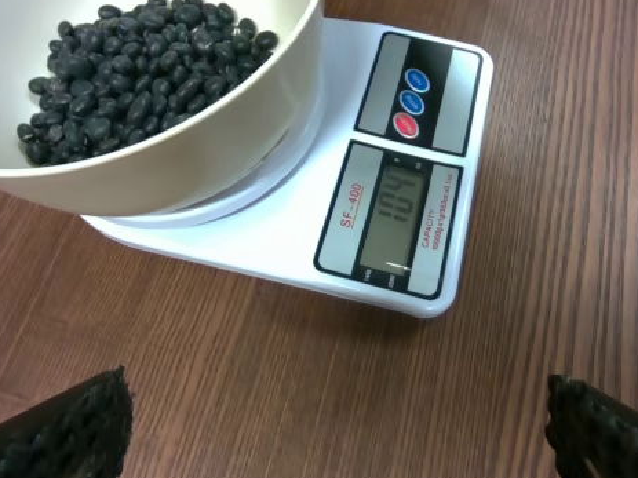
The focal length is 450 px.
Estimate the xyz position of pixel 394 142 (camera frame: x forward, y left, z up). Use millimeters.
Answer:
(215, -37, 47)

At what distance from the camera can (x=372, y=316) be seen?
0.670ft

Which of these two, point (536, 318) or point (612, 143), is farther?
point (612, 143)

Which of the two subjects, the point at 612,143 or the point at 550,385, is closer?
the point at 550,385

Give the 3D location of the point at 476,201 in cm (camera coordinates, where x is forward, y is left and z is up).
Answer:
(21.9, -7.9, 1.9)

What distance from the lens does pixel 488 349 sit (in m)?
0.192

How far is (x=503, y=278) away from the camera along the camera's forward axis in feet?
0.665

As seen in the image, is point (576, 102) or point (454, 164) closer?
point (454, 164)

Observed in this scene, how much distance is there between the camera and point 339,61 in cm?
23.5

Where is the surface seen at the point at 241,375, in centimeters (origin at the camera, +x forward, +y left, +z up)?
(20.2, 3.4, -6.1)

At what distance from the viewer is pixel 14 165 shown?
7.52 inches

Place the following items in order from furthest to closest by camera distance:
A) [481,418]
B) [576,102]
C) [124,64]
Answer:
[576,102], [124,64], [481,418]

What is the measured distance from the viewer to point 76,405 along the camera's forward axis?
0.079 m

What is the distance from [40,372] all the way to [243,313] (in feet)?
0.320

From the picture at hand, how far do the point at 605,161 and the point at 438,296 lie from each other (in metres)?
0.120

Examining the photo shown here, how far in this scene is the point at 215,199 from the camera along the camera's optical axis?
7.62 inches

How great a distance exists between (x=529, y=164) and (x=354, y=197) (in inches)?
3.80

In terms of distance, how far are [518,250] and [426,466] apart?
0.105 m

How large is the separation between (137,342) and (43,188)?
10.2 centimetres

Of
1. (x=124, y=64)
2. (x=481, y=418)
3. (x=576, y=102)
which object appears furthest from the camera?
(x=576, y=102)

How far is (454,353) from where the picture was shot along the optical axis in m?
0.193

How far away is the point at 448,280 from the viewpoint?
189 millimetres

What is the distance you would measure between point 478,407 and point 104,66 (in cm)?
22.3
